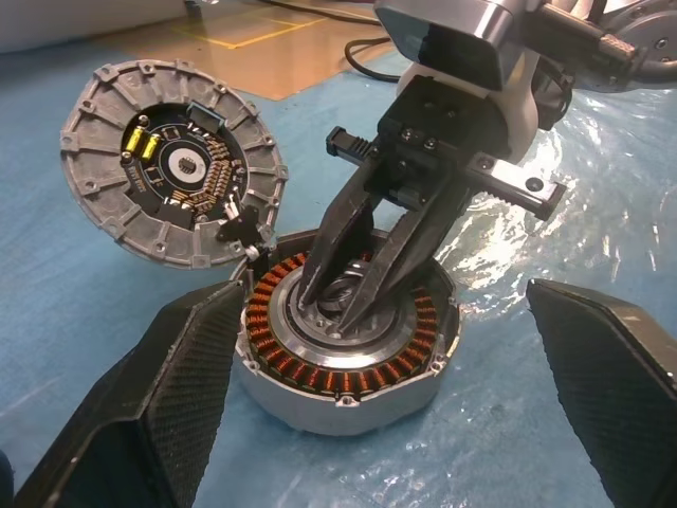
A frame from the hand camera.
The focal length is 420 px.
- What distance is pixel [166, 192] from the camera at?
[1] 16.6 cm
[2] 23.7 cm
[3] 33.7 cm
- [1]
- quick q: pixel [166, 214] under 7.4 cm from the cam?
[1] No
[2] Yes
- [1]
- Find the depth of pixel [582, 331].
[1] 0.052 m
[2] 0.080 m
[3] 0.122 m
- [2]
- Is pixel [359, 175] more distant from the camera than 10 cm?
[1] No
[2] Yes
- [2]
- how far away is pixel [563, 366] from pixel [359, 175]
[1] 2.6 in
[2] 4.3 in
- [2]
